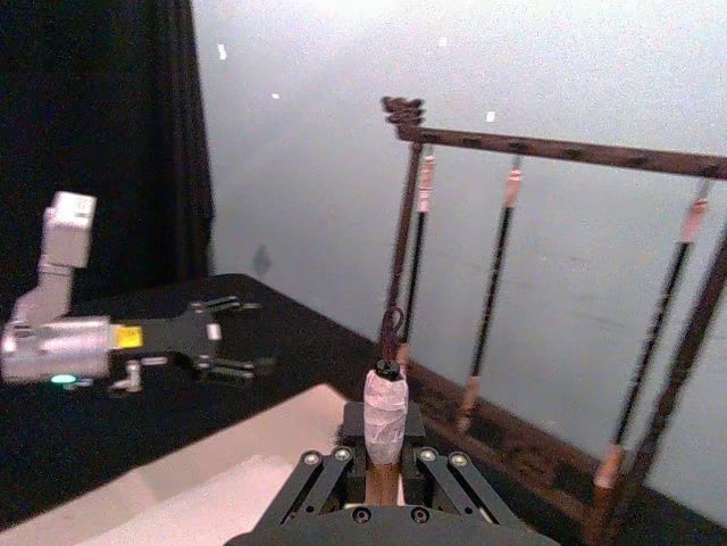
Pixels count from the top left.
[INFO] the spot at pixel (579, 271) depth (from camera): 490 mm.
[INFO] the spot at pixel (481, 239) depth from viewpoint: 569 mm.
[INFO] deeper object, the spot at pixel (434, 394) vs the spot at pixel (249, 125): The spot at pixel (249, 125).
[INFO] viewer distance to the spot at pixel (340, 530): 94 mm.
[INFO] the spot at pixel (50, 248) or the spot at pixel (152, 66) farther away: The spot at pixel (152, 66).
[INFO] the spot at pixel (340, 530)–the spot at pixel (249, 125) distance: 879 mm.
